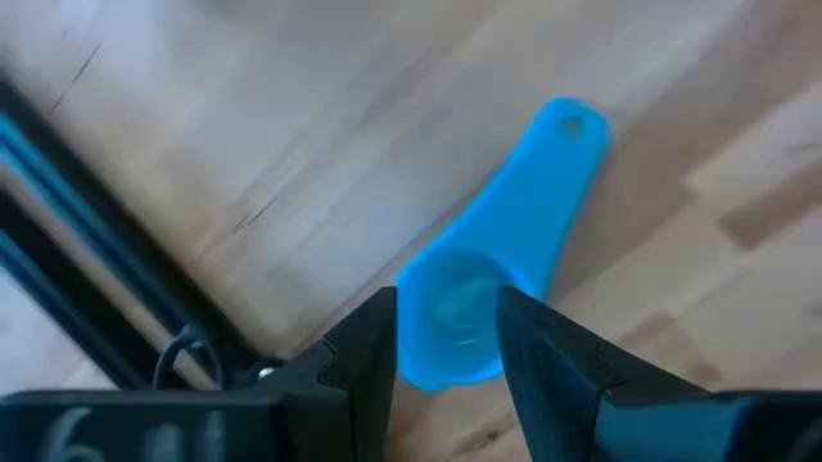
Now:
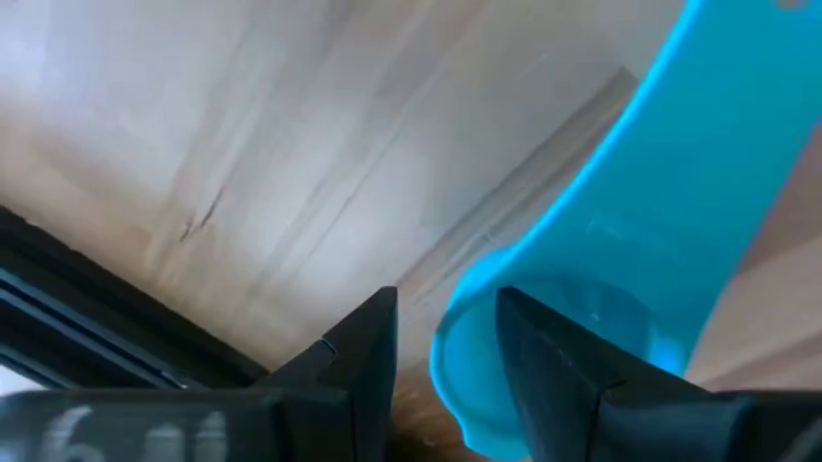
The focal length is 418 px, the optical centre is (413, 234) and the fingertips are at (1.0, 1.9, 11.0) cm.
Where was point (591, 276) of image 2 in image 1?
[482, 255]
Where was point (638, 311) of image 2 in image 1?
[505, 275]
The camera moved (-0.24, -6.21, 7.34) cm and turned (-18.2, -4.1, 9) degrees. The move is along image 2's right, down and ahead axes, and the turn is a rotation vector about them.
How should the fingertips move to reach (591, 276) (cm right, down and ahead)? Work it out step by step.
Match in image 1: (482, 255)
Lens distortion: small
Without the rotation = (482, 255) rotated by (18.2, 4.1, -9) degrees = (508, 105)
Disparity in y = 105 - 276 = -171 px
Pixels from centre = 105 - 234 = -129 px
Depth = (focal length · move down - pixels from centre · move ahead) / disparity = (418 · (-6.21) - (-129) · 7.34) / (-171) = (-2595.78 - (-946.86)) / (-171) = -1648.92 / (-171) = 9.6 cm
Right of the camera = (x - centre x) · depth / focal length = (591 - 413) · 9.6 / 418 = 4.1 cm
Down from the camera = (y - centre y) · depth / focal length = (276 - 234) · 9.6 / 418 = 1.0 cm
From the fingertips = (right, down, depth) - fingertips = (4.1, 1.0, 9.6) - (1.0, 1.9, 11.0) = (3.1, -0.9, -1.4) cm
Would closing now pinch that exact spot? maybe
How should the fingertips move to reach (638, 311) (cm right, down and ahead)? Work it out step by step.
Match in image 1: (505, 275)
Lens distortion: small
Without the rotation = (505, 275) rotated by (18.2, 4.1, -9) degrees = (535, 122)
Disparity in y = 122 - 311 = -189 px
Pixels from centre = 122 - 234 = -112 px
Depth = (focal length · move down - pixels from centre · move ahead) / disparity = (418 · (-6.21) - (-112) · 7.34) / (-189) = (-2595.78 - (-822.08)) / (-189) = -1773.7 / (-189) = 9.4 cm
Right of the camera = (x - centre x) · depth / focal length = (638 - 413) · 9.4 / 418 = 5.1 cm
Down from the camera = (y - centre y) · depth / focal length = (311 - 234) · 9.4 / 418 = 1.7 cm
From the fingertips = (right, down, depth) - fingertips = (5.1, 1.7, 9.4) - (1.0, 1.9, 11.0) = (4.1, -0.2, -1.6) cm
Would closing now pinch that exact spot? maybe
